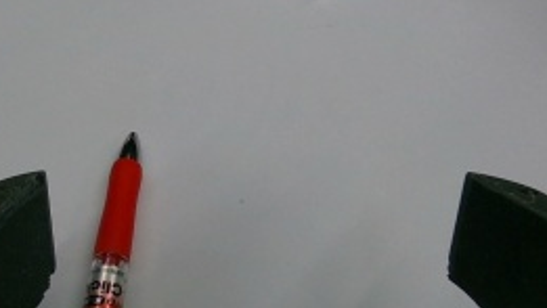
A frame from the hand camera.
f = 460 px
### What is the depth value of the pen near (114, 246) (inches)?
roughly 5.5 in

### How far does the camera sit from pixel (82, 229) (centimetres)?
roughly 15.3 cm

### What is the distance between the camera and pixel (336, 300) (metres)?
roughly 0.155 m

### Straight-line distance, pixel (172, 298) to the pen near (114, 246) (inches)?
roughly 1.0 in

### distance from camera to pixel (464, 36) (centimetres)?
roughly 27.1 cm

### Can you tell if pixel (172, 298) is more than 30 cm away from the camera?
no

